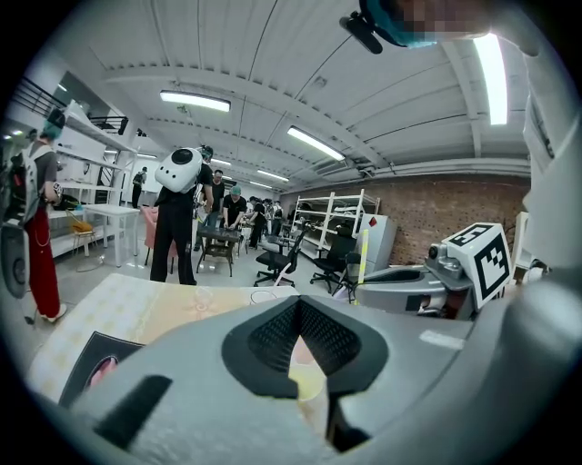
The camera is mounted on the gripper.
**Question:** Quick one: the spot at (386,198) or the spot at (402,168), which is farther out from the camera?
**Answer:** The spot at (386,198)

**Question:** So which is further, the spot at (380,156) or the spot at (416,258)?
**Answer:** The spot at (380,156)

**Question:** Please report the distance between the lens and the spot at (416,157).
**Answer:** 6.9 feet

